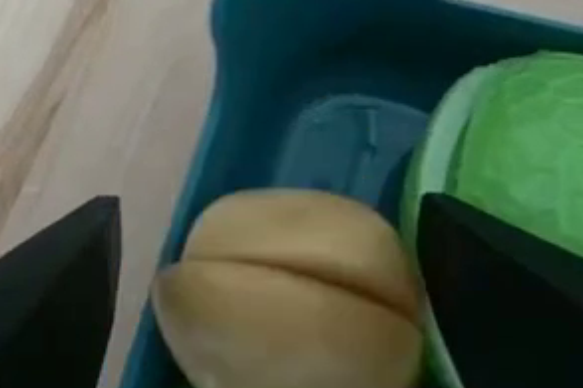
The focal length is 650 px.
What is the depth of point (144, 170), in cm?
15.8
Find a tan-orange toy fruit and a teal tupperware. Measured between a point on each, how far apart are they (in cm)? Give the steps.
Tan-orange toy fruit: at (285, 299), depth ≈ 9.2 cm
Teal tupperware: at (347, 46), depth ≈ 14.0 cm
Offset across the image ≈ 4.5 cm
Depth offset = 14.0 - 9.2 = 4.8 cm
Total distance = √(offset across the image² + depth offset²) = √(4.5² + 4.8²) = 6.6 cm
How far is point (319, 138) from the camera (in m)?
0.149
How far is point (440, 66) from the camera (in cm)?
13.9
